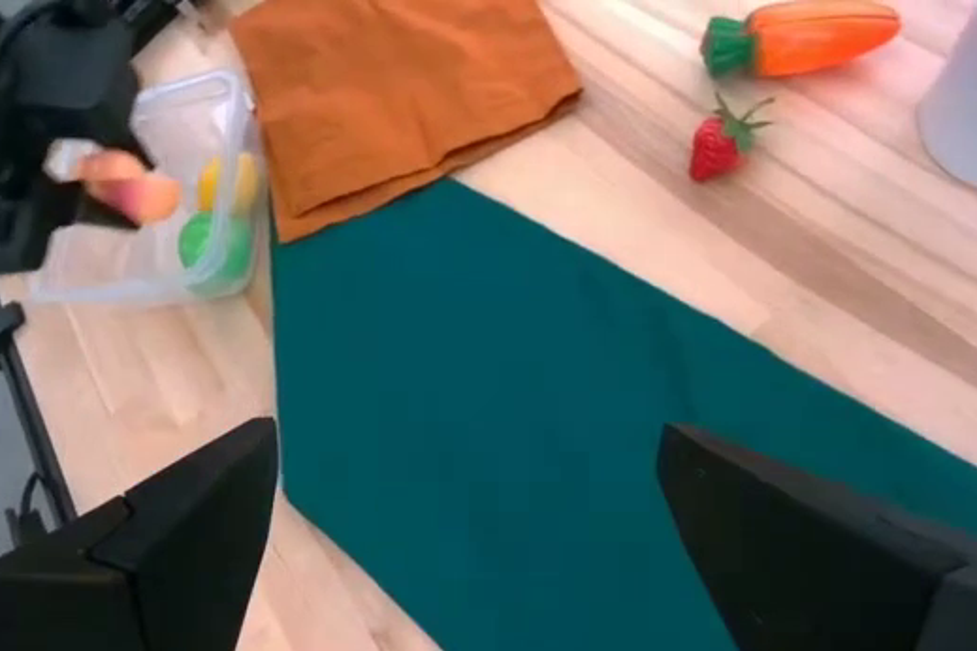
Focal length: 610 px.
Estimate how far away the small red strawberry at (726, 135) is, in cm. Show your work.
True size ≈ 2.8 cm
Edge pixels: (702, 122), (748, 148)
Size in the image = √((748 - 702)² + (148 - 122)²) = 53 px
Distance = focal length × true size / size in the image = 610 × 2.8 / 53 = 32.2 cm
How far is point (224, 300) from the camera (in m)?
0.46
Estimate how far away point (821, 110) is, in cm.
34.3
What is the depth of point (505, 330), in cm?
36.6
